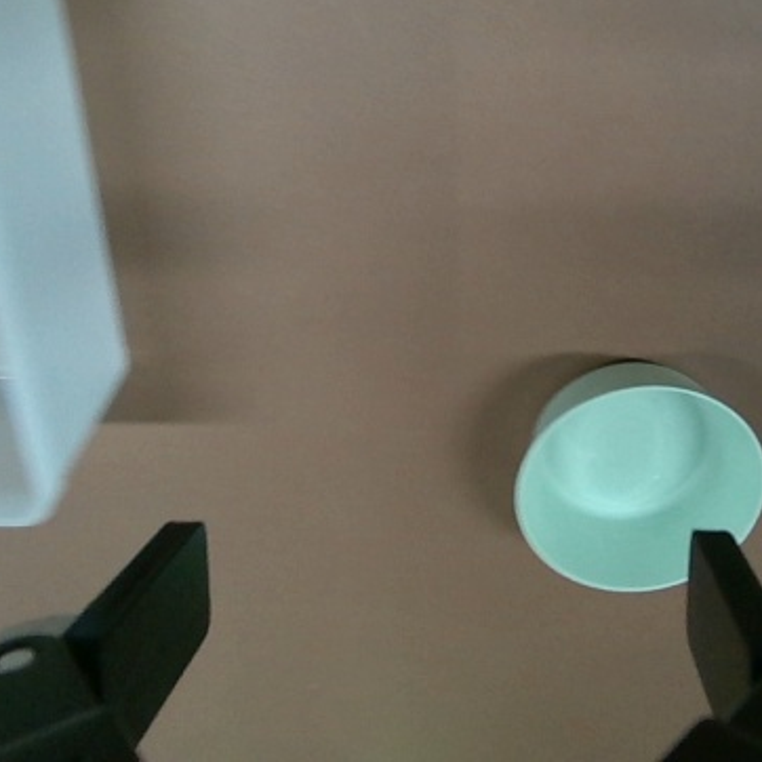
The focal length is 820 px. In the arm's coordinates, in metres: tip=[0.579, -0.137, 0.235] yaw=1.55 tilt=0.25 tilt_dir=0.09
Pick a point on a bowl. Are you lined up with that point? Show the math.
Bowl: at (640, 480)
Going straight down, the gripper lands at: (463, 232)
Error right in the picture ≈ 0.090 m
Error up in the picture ≈ -0.143 m
Picture right, in the arm's axes = (cos(yaw), sin(yaw)) = (cos(1.55), sin(1.55)) = (0.021, 1.000)
Picture up, in the arm's axes = (-sin(yaw), cos(yaw)) = (-1.000, 0.021)
Move = error right × picture right + error up × picture up = 0.090 × (0.021, 1.000) + (-0.143) × (-1.000, 0.021) = (0.145, 0.087) m
New position = tip + move = (0.579, -0.137) + (0.145, 0.087) = (0.724, -0.050) m
Distance to move = √(0.145² + 0.087²) = 0.169 m
Lined up (within 0.02 m)? 0.169 ≥ 0.02, so no
